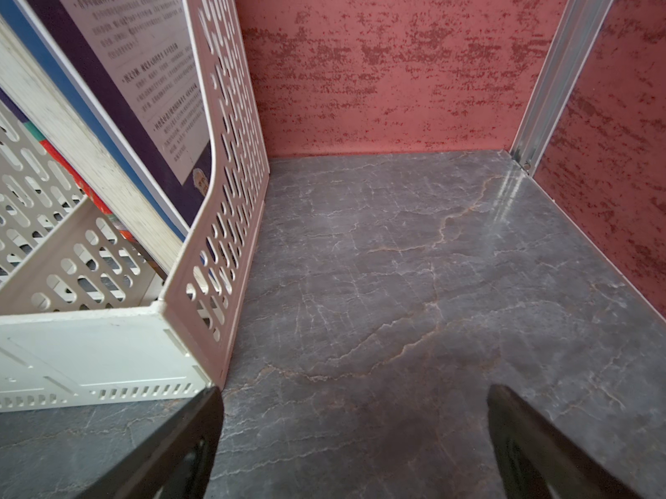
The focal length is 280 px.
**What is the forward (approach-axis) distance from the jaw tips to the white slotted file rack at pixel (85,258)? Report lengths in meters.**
Roughly 0.107 meters.

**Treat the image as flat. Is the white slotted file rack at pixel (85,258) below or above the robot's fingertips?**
Above.

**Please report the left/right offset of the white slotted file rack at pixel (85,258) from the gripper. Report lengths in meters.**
Left 0.186 meters.

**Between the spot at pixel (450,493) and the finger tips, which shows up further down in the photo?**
The spot at pixel (450,493).

